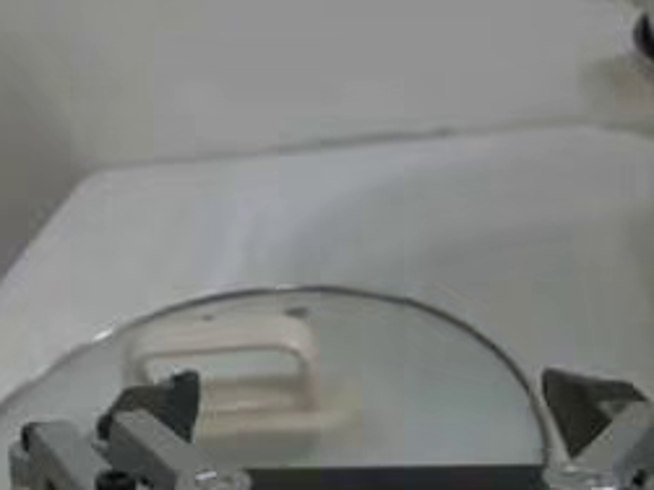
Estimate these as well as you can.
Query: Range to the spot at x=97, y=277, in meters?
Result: roughly 0.589 m
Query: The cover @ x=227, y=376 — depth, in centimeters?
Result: roughly 38.8 cm
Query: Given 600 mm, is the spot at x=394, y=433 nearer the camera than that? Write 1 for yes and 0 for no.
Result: 1
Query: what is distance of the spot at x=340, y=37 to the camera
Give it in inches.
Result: roughly 27.9 in
